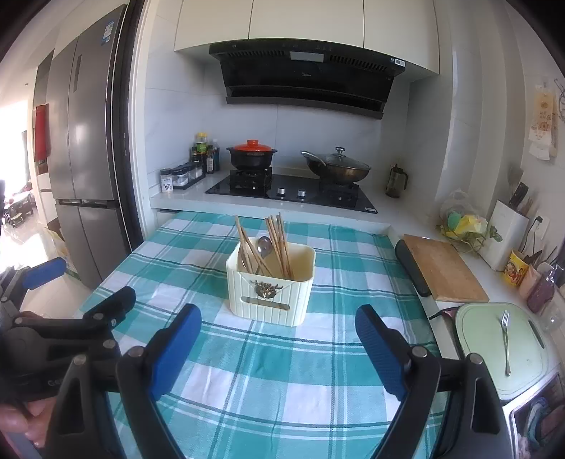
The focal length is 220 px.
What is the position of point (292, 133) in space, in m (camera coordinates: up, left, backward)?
(0.573, -0.059, -1.237)

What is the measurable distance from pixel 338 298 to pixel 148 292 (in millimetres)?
471

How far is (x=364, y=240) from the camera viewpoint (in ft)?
2.549

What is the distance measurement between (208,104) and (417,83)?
4.155 feet

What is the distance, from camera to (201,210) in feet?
2.842

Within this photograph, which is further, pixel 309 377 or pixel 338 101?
pixel 338 101

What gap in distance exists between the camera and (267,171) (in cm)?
110.9

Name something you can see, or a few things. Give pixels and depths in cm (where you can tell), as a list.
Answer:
- fork (505,340)
- teal plaid tablecloth (345,283): 56.0 cm
- cream ribbed utensil holder (270,292): 38.4 cm
- wooden cutting board (442,268): 50.8 cm
- metal spoon (265,246): 47.9 cm
- pale green lid (496,358)

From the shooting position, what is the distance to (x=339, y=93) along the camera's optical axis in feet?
3.233

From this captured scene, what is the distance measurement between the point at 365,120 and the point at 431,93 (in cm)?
45.7

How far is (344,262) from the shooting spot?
0.645 metres

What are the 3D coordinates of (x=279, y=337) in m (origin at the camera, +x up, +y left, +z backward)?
(-0.212, 0.006, -0.398)

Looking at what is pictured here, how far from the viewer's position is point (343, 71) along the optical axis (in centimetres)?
87.1

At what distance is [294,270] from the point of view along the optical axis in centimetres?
47.4

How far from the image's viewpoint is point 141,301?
42.6 cm

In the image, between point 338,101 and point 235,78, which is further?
point 338,101

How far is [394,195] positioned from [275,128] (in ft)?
2.652
